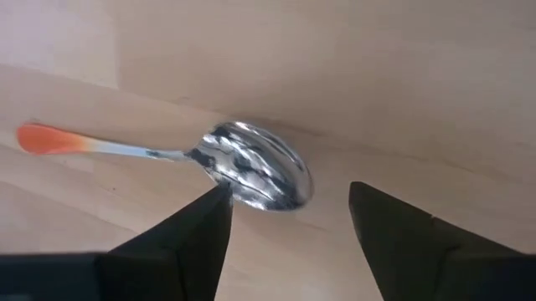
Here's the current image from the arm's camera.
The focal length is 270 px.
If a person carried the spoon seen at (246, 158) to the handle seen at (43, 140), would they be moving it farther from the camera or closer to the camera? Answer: farther
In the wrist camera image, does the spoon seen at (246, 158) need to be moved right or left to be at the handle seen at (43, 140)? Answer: left
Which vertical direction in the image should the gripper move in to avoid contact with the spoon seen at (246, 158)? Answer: down
